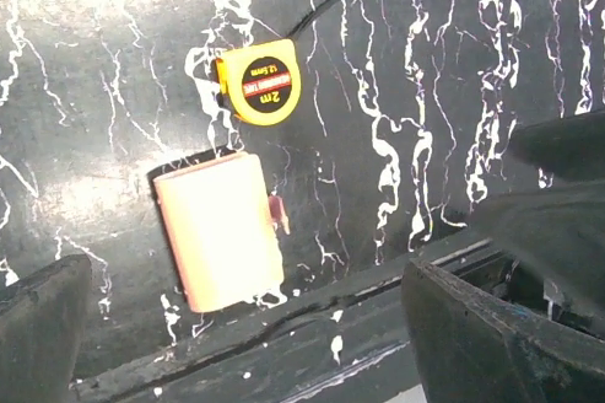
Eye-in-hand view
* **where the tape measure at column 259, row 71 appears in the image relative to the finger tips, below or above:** above
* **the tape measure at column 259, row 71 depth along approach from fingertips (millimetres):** 227
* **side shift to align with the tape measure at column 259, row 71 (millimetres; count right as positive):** +8
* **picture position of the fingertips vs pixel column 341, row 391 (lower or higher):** higher
